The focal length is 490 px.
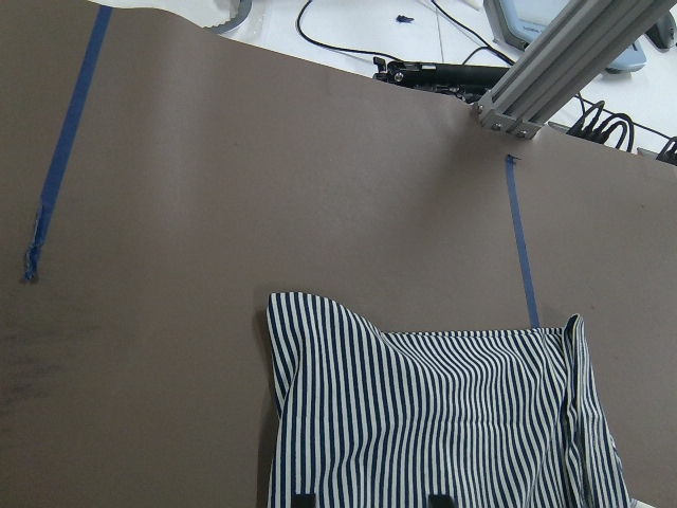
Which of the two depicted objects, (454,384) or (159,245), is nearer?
(159,245)

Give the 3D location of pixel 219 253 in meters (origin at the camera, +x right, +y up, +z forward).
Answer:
(-0.088, 0.003, 0.364)

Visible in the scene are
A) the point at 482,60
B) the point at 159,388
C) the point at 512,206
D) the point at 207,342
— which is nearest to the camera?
the point at 159,388

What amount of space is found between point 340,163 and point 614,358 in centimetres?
31.1

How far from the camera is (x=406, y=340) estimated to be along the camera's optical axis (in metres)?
0.386

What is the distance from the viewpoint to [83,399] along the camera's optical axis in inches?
11.64

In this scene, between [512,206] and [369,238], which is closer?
[369,238]

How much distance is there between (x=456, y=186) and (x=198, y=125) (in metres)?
0.243

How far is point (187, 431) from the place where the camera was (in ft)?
1.013

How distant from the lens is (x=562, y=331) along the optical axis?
445mm

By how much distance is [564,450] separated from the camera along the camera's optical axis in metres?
0.391

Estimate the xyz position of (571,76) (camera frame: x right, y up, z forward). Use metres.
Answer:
(0.215, 0.166, 0.453)

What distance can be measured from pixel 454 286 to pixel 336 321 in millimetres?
120

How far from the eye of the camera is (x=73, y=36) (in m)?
0.396

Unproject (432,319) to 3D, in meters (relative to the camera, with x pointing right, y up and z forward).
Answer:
(0.077, -0.051, 0.405)

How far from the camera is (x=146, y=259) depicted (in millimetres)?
344

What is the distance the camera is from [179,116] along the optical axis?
15.73 inches

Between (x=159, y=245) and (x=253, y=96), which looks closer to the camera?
(x=159, y=245)

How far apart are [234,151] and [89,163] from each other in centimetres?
10.8

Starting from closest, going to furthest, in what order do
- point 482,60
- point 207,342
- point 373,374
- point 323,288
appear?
point 207,342 < point 373,374 < point 323,288 < point 482,60

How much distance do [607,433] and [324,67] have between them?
416mm

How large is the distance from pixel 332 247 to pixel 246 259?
72 mm

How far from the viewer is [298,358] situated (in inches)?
13.73
